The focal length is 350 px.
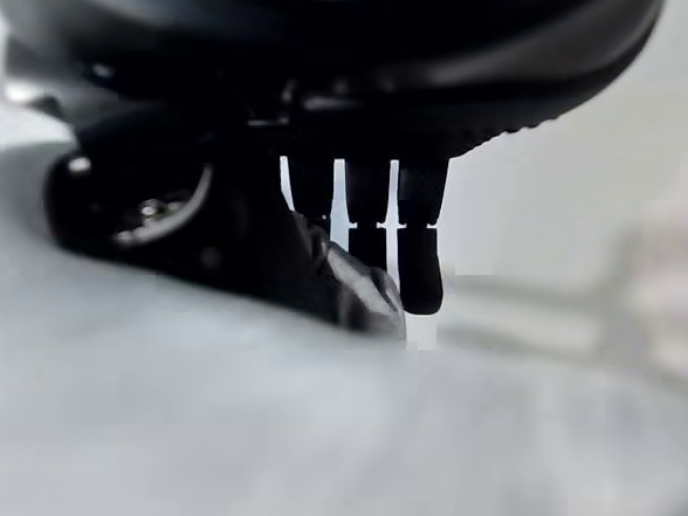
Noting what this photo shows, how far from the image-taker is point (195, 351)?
0.295ft

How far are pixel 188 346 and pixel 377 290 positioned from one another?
0.165 feet

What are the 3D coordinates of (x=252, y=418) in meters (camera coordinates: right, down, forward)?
(-0.027, 0.048, 0.103)

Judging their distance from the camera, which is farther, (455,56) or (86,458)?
(86,458)

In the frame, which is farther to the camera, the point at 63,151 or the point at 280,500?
the point at 280,500

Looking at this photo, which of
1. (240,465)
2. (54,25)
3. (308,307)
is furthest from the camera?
(240,465)

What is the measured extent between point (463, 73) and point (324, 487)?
0.387ft

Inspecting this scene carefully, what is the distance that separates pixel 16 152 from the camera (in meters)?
0.07

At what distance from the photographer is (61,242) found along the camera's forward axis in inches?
2.38

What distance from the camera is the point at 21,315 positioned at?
0.08m

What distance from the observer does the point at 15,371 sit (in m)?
0.08

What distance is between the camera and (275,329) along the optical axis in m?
0.09

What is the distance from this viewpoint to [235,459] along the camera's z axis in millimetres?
102

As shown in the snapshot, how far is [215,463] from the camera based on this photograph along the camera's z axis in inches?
3.88

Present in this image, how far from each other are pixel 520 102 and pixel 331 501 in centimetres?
12.7

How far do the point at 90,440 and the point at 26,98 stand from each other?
0.07 m

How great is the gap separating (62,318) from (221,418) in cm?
5.0

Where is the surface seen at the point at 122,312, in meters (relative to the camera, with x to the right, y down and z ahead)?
(-0.048, 0.012, 0.076)

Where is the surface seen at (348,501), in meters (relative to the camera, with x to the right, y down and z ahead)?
(0.001, 0.083, 0.118)

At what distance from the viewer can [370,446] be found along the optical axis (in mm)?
125

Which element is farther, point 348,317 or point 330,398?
point 330,398

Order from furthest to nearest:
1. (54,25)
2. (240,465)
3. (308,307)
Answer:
(240,465) > (308,307) > (54,25)

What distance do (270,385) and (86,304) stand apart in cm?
4.9
